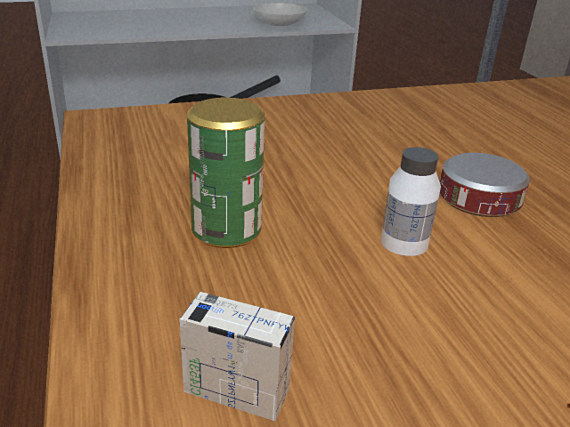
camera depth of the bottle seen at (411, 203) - 20.2 in.
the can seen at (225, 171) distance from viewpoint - 19.3 in.
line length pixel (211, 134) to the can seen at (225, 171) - 1.3 in.
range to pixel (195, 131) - 19.0 in.
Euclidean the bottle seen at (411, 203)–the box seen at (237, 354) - 9.0 in.
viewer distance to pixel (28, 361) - 49.2 in.
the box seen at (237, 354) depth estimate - 14.0 in.
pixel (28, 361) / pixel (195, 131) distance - 38.8 in.
